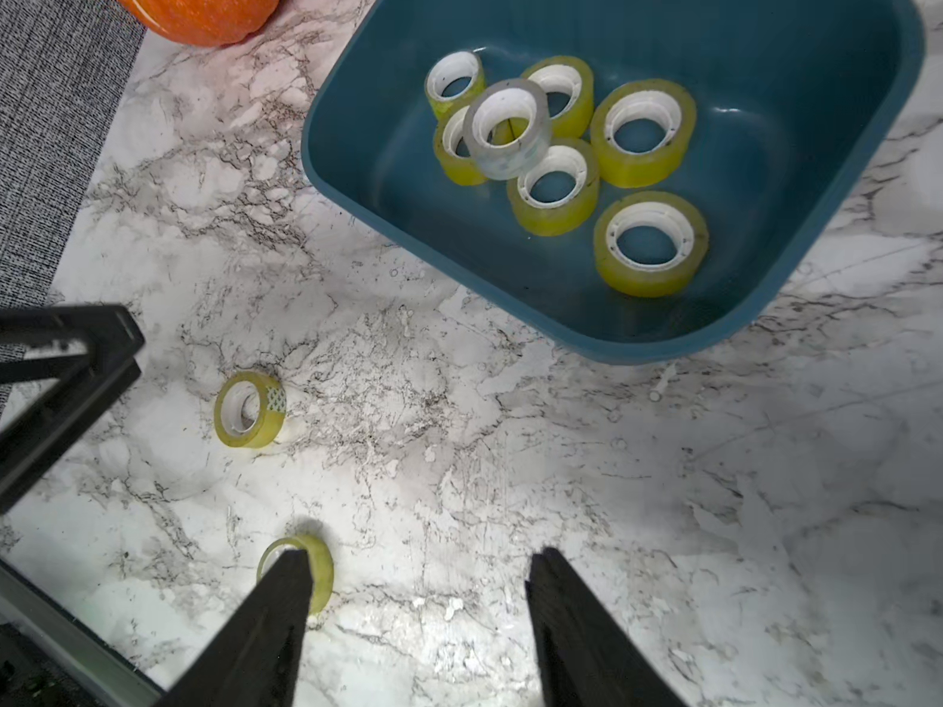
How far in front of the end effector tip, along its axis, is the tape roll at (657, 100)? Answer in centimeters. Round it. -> 18 centimeters.
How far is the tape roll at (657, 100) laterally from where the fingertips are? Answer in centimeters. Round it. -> Right: 12 centimeters.
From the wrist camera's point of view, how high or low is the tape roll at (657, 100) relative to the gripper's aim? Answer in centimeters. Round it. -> Up: 10 centimeters.
